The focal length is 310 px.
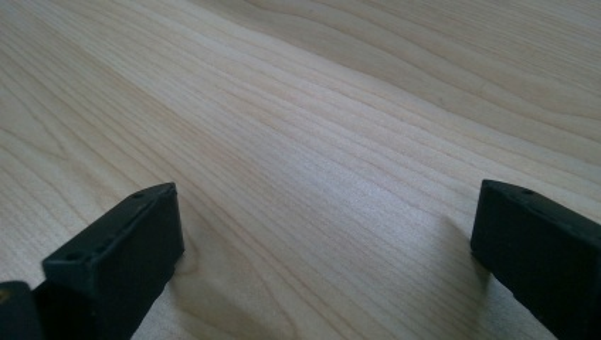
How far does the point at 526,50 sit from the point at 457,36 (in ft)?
0.101

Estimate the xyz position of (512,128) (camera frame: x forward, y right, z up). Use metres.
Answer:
(0.119, 0.083, 0.016)

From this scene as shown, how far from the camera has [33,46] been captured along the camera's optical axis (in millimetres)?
139

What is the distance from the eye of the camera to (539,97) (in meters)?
0.126

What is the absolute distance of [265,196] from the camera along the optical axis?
10.6 centimetres

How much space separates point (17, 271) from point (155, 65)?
8.9 cm

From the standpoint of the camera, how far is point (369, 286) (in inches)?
3.64

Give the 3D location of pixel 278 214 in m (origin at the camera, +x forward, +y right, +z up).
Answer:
(0.103, -0.007, -0.015)

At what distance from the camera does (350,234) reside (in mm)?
100

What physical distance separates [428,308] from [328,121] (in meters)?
0.072

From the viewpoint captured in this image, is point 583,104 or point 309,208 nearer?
point 309,208

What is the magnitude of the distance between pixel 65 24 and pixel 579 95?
0.756 ft

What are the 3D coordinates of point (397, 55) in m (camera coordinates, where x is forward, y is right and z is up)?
(0.137, 0.043, 0.051)

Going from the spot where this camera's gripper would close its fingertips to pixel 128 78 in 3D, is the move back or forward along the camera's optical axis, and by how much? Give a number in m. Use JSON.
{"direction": "forward", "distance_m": 0.018}

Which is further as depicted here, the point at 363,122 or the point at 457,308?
the point at 363,122

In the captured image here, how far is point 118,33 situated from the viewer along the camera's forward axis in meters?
0.143

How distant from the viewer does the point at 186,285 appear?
0.303 feet

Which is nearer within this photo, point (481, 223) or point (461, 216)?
point (481, 223)

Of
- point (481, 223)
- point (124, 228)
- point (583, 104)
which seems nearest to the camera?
point (124, 228)

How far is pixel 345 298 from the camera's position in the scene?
0.091 meters

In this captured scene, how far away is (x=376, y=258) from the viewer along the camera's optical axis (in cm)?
9.6

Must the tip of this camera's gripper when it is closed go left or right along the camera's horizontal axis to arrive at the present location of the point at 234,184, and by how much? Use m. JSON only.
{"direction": "left", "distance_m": 0.032}

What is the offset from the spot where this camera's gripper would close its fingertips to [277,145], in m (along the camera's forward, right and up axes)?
(0.003, -0.017, 0.016)

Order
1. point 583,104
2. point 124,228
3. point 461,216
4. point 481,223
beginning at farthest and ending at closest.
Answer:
point 583,104, point 461,216, point 481,223, point 124,228

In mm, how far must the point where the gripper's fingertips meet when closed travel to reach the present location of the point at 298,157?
14

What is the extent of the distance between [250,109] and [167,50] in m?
0.052

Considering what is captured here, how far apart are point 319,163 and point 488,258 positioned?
0.194 feet
